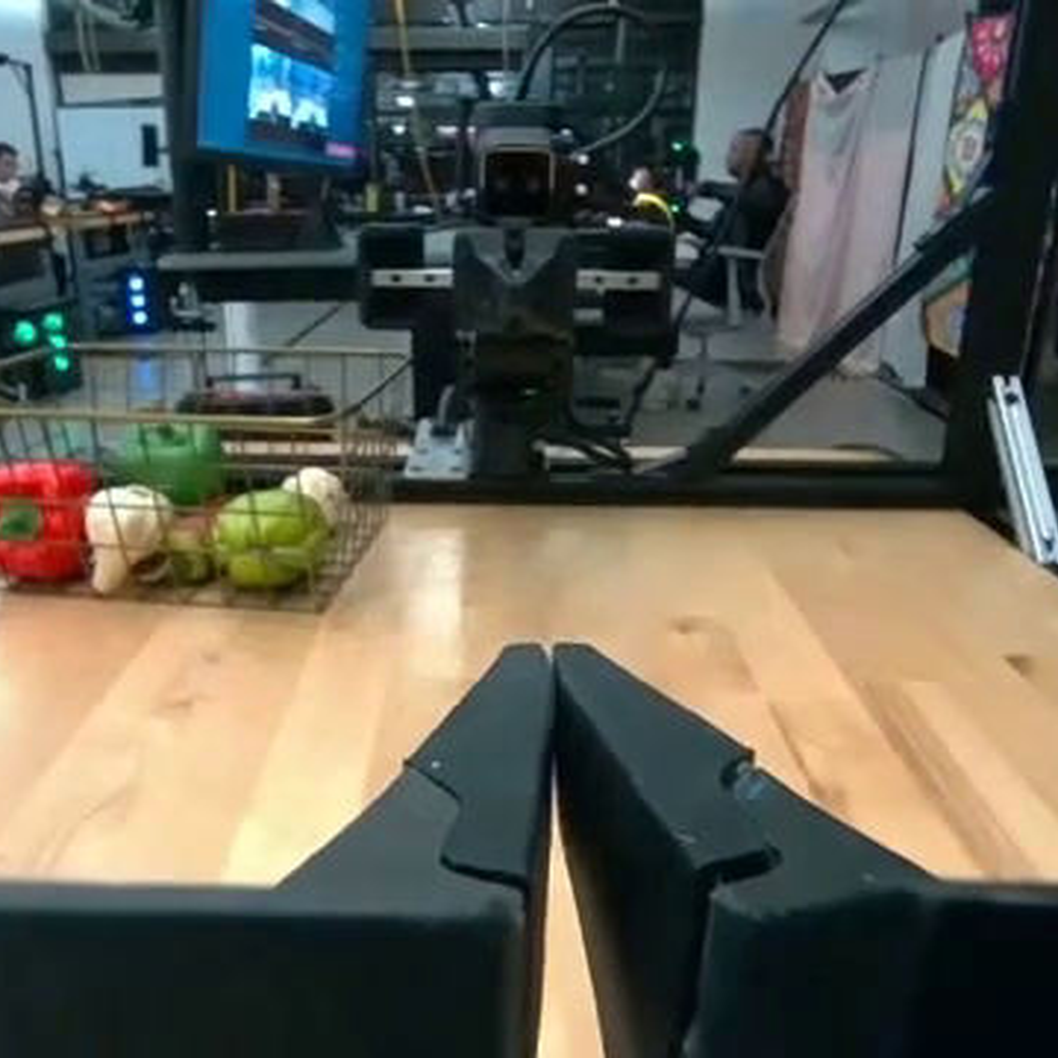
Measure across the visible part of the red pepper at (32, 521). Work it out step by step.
Real size ≈ 7.4 cm
Edge pixels: (32, 462), (32, 580)
Size in the image = 580 - 462 = 118 px
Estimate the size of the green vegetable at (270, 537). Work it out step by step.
Real size ≈ 6.9 cm
Edge pixels: (213, 537), (327, 537)
Size in the image = 327 - 213 = 114 px
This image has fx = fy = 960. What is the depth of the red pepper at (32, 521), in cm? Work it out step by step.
Depth = focal length * real size / size in the image = 960 * 7.4 / 118 = 60.2 cm
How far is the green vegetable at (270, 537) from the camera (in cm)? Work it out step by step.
Depth = focal length * real size / size in the image = 960 * 6.9 / 114 = 58.1 cm
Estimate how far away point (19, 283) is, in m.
5.186
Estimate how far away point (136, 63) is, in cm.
546.5
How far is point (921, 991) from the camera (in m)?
0.036
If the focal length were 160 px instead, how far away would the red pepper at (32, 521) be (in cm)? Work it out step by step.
Depth = focal length * real size / size in the image = 160 * 7.4 / 118 = 10.0 cm
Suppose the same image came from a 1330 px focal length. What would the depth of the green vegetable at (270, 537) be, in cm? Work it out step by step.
Depth = focal length * real size / size in the image = 1330 * 6.9 / 114 = 80.5 cm
